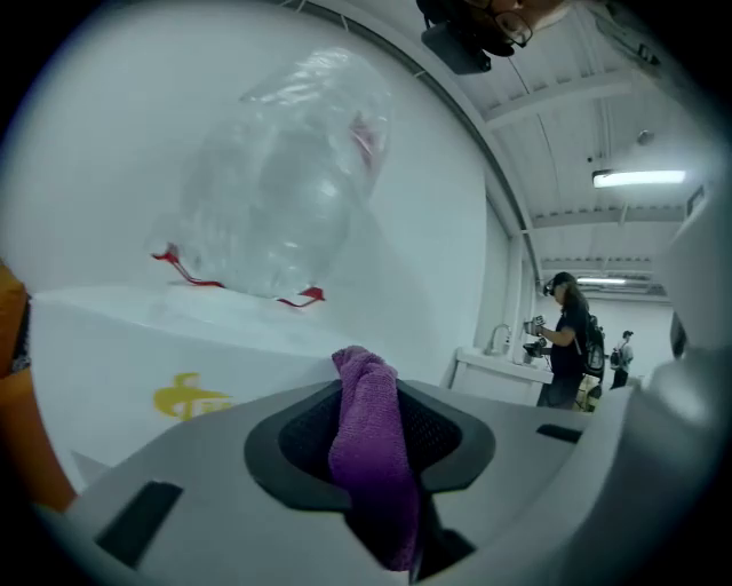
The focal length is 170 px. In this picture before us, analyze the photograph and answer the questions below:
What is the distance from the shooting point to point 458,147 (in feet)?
3.368

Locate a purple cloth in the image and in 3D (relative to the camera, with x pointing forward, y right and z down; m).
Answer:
[372,448], at (0.063, 0.003, 0.071)

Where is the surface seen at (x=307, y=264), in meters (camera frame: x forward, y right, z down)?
(0.210, -0.073, -0.037)

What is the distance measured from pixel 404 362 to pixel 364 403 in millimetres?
666

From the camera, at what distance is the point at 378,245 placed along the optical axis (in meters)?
0.596

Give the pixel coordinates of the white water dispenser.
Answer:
[173, 367]

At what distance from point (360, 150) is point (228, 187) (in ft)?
0.525

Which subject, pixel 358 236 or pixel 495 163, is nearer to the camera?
pixel 358 236

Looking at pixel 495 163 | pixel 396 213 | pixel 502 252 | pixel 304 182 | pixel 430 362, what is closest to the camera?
pixel 304 182

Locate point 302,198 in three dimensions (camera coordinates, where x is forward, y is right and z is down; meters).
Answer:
(0.152, -0.062, -0.095)

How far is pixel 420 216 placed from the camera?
0.730 metres

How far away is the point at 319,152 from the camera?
139mm

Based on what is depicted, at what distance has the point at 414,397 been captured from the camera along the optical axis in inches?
3.07

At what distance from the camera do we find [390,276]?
0.630 metres

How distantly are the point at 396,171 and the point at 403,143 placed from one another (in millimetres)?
214

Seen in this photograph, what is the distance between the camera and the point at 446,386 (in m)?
0.907

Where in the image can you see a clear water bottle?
(280,189)

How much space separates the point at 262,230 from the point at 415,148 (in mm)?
987

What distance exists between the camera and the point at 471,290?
1036 millimetres

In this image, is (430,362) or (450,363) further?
(450,363)
